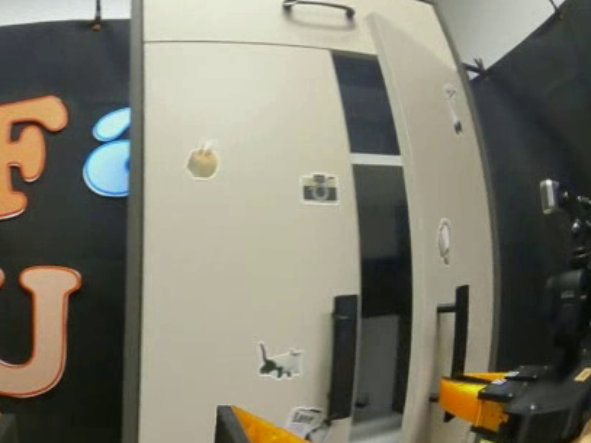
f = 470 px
From the camera, how far is pixel <92, 35> in millimetres? Leave out the unit.
996

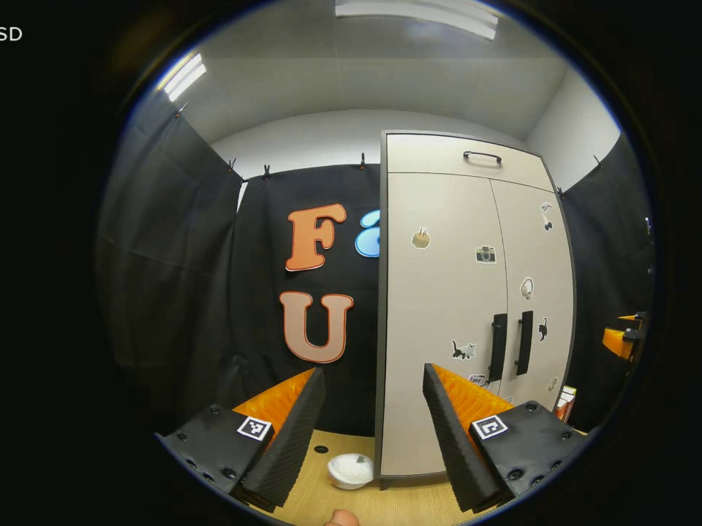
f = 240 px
From the camera, how far is pixel <431, 295> in millimetres? Leave out the unit.
405

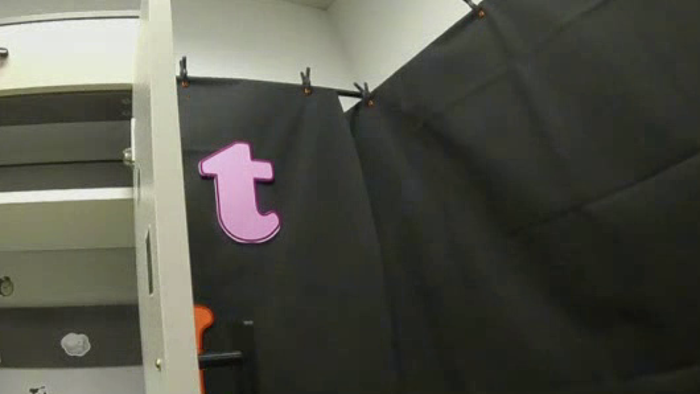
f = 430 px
From the camera, how far is pixel <281, 53> in millimetres? Leave out the unit.
1807

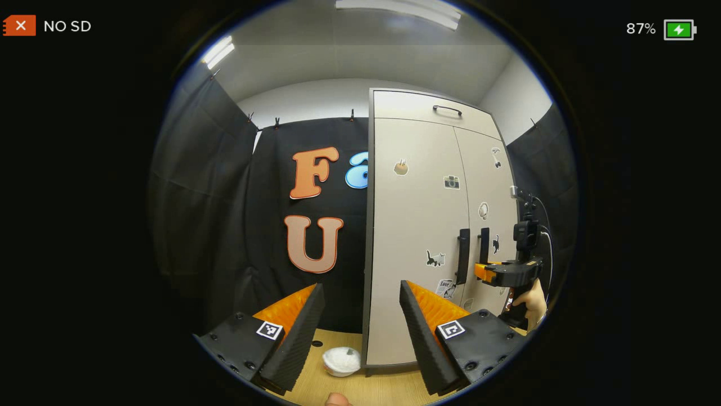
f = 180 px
From the camera, how far is pixel <474, 242> in millimetres? Leave out the unit.
364

